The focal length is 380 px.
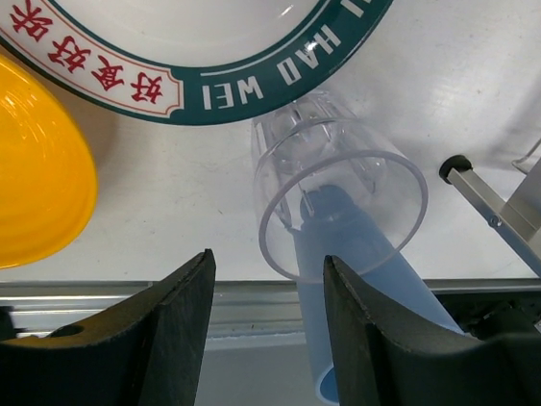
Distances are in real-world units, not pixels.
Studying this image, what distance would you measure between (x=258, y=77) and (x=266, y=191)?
0.068m

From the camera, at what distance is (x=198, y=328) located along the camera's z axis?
0.122 metres

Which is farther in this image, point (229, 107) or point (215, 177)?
point (215, 177)

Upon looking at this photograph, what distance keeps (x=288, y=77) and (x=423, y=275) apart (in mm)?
274

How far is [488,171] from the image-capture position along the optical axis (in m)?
0.300

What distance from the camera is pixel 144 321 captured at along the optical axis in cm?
8.1

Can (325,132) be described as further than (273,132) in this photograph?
No

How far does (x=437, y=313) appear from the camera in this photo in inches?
7.28

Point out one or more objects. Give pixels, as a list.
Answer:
- glass (341,199)

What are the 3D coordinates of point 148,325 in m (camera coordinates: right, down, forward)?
(-0.026, 0.027, 0.081)

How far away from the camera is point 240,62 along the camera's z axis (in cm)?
19.8

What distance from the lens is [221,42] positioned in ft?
0.630

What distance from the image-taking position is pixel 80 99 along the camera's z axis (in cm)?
20.3

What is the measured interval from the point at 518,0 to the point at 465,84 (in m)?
0.051

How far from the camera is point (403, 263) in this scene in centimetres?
21.5

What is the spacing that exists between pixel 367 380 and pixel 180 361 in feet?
0.177

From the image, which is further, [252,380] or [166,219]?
[252,380]

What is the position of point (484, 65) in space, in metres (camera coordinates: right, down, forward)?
(0.138, -0.088, 0.238)
